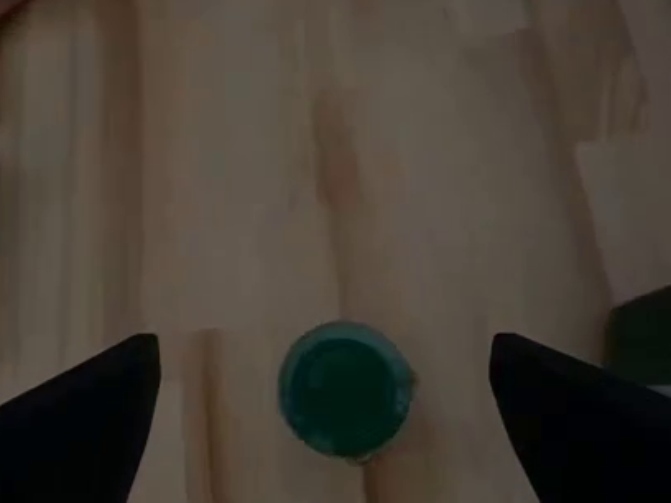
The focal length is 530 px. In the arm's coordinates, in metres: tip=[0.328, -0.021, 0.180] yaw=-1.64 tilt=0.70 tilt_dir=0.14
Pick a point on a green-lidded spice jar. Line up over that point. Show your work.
Green-lidded spice jar: at (347, 390)
Going straight down, the gripper lands at: (350, 398)
Gap right in the image ≈ -0.001 m
Gap up in the image ≈ 0.003 m
Image right, in the arm's axes = (cos(yaw), sin(yaw)) = (cos(-1.64), sin(-1.64)) = (-0.069, -0.998)
Image up, in the arm's axes = (-sin(yaw), cos(yaw)) = (0.998, -0.069)
Move = gap right * image right + gap up * image up = -0.001 * (-0.069, -0.998) + 0.003 * (0.998, -0.069) = (0.003, 0.001) m
Goal = tip + move = (0.328, -0.021) + (0.003, 0.001) = (0.331, -0.020) m
Length of the move = sqrt(0.003^2 + 0.001^2) = 0.003 m
Lined up before moving (within 0.02 m)? 0.003 < 0.02, so yes
